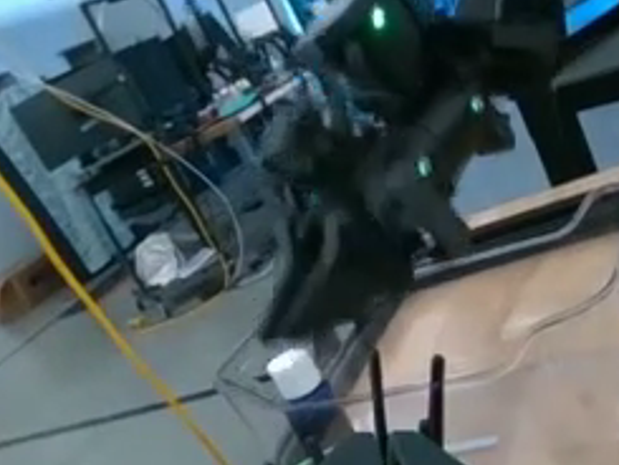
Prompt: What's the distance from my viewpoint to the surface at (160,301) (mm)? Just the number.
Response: 4756

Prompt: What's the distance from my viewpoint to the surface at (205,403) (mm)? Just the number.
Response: 3169

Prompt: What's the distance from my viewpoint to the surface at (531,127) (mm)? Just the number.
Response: 1209

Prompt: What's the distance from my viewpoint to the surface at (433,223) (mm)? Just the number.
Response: 440

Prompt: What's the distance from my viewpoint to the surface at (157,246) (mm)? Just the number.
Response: 4836

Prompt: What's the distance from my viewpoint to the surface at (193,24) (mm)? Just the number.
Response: 5320

